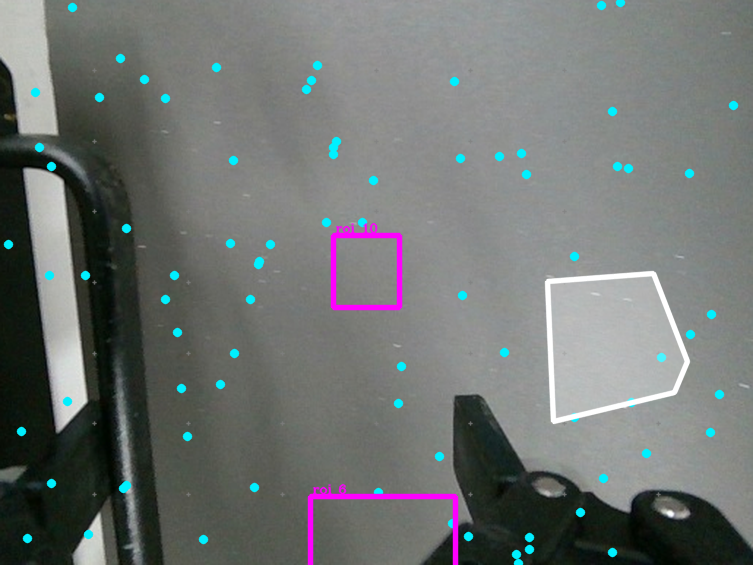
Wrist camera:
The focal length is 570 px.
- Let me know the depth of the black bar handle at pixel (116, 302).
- 136 millimetres.
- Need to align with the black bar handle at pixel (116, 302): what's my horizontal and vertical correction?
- 40 millimetres left; 45 millimetres up.
